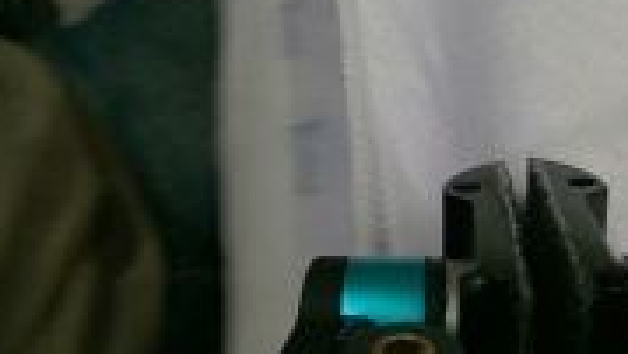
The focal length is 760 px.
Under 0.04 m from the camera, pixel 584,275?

No.

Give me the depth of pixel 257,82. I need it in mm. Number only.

252

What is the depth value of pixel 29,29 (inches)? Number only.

48.3

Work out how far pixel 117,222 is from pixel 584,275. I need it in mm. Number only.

279

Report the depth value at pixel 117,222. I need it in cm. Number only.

33.4

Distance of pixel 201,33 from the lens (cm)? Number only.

40.9

